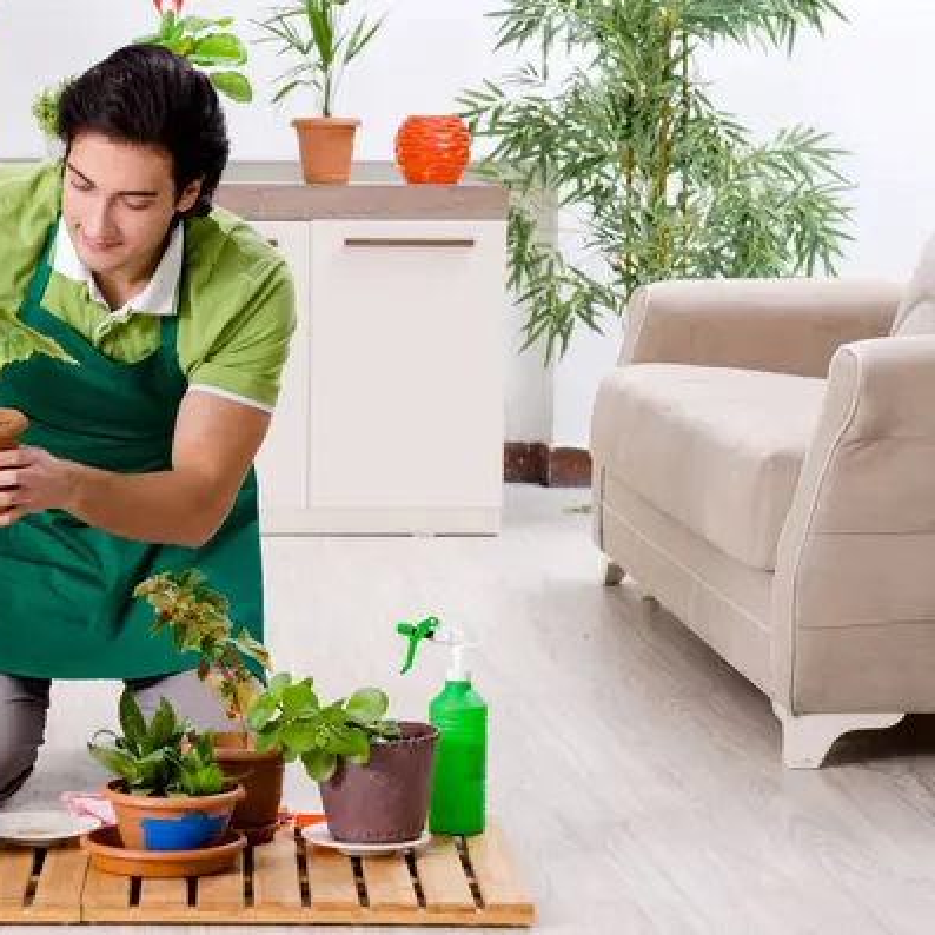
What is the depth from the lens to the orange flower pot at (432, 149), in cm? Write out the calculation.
Edge pixels: (394, 149), (470, 149)
Physical size across the line of sight ~ 17.3 cm
Size in pixels = 470 - 394 = 76 px
Focal length ~ 2350 px
Depth = focal length * physical size / size in pixels = 2350 * 17.3 / 76 = 534.9 cm
